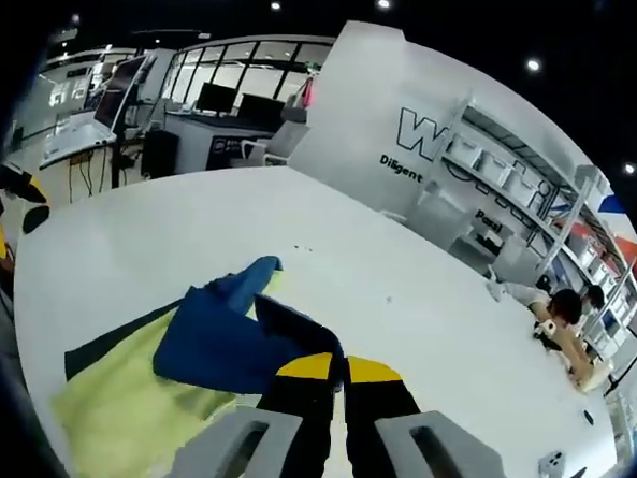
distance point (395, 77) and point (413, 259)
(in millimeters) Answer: Estimated: 2456 millimeters.
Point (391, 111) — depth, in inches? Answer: About 87.2 inches.
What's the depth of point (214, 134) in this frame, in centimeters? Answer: It's roughly 179.3 centimeters from the lens.
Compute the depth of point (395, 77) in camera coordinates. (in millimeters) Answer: Depth: 2043 millimeters.
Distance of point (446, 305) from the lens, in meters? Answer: Looks like 0.503 meters.
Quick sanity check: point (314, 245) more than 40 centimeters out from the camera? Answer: Yes.
